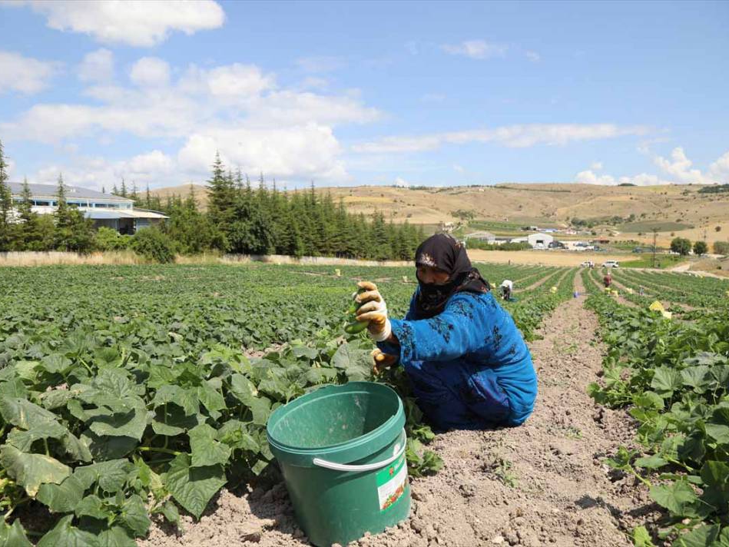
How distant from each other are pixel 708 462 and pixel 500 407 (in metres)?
1.53

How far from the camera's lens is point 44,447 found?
2186 millimetres

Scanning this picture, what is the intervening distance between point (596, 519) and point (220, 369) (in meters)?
2.33

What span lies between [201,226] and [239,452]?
4604 cm

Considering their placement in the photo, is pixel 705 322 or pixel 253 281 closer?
pixel 705 322

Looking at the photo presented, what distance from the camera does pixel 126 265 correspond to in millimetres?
32767

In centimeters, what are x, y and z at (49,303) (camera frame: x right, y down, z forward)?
(-828, 78, 1204)

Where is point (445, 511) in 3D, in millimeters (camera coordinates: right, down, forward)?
(461, 1345, 2582)

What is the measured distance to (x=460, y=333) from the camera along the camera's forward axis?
2.88 metres

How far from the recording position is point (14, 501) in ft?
6.89

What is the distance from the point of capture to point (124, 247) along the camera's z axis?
40.1 metres

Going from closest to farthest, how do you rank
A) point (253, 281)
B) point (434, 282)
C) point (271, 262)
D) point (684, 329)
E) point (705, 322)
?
1. point (434, 282)
2. point (684, 329)
3. point (705, 322)
4. point (253, 281)
5. point (271, 262)

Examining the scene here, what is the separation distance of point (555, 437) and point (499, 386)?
0.61 meters

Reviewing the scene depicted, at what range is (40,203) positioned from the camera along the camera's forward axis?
2367 inches

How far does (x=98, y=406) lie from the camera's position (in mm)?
2279

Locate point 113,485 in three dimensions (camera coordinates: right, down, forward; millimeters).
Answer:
(-1151, 975, 2099)

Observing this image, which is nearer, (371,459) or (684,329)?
(371,459)

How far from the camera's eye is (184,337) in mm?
6964

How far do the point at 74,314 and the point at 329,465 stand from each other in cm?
939

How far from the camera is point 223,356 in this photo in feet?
11.0

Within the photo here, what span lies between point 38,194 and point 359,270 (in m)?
47.2

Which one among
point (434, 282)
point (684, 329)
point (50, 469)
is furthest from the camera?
point (684, 329)

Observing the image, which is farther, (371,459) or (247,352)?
(247,352)
